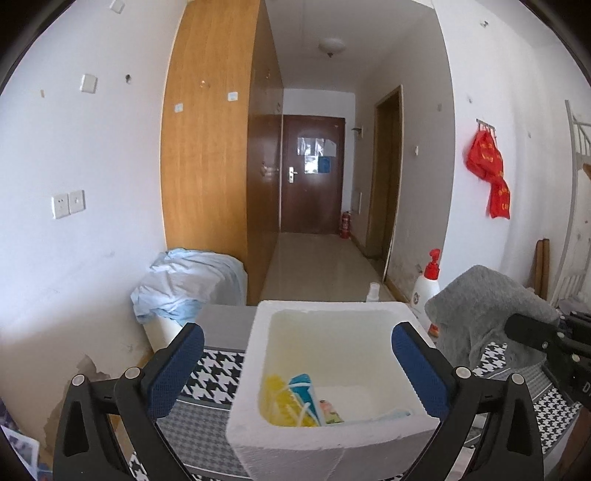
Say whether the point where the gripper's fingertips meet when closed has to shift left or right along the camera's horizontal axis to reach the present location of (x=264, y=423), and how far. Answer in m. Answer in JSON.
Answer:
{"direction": "left", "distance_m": 0.021}

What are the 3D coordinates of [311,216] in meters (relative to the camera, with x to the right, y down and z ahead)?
(0.250, -0.698, 3.853)

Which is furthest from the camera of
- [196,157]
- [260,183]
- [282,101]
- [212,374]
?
[282,101]

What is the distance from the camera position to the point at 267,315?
0.234 m

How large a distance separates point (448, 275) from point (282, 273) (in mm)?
1633

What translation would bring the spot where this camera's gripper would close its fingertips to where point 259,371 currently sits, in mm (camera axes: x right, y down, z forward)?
(-30, 54, 30)

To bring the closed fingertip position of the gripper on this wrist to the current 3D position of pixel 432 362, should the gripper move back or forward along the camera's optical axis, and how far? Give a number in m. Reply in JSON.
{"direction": "back", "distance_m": 0.060}

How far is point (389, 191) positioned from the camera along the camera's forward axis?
2.472m

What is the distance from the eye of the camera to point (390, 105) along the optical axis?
6.502 ft

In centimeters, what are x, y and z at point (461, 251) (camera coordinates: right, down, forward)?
(113.2, -4.4, 127.6)

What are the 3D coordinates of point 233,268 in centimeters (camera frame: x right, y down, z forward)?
(-37.6, 6.5, 130.7)

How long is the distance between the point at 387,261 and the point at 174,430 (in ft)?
7.421

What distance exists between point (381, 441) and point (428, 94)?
197.0 centimetres

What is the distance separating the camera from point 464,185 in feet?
3.676

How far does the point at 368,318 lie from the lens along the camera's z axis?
0.819 feet

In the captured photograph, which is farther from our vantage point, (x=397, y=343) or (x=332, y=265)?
(x=332, y=265)

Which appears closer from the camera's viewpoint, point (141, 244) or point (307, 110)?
point (141, 244)

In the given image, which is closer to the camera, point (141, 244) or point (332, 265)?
point (141, 244)

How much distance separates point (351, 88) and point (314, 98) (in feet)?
2.122

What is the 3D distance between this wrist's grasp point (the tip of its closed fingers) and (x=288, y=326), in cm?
12.4

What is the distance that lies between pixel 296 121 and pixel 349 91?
108.6 cm

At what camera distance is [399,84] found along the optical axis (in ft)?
5.191

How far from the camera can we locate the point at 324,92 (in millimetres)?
3089

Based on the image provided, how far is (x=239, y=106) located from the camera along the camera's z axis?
1080mm

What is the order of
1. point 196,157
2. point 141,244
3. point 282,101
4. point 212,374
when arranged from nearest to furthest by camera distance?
point 212,374
point 141,244
point 196,157
point 282,101

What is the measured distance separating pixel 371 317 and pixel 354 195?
3.507 meters

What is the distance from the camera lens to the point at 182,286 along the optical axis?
1.048 m
